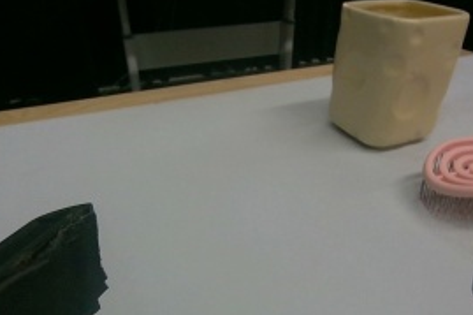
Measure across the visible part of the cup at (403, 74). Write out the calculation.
Actual size ≈ 9.8 cm
Edge pixels: (335, 64), (449, 82)
Apparent size = sqrt((449 - 335)^2 + (82 - 64)^2) = 115 px
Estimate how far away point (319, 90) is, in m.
0.469
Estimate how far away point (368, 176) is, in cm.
31.4
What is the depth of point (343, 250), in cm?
24.3
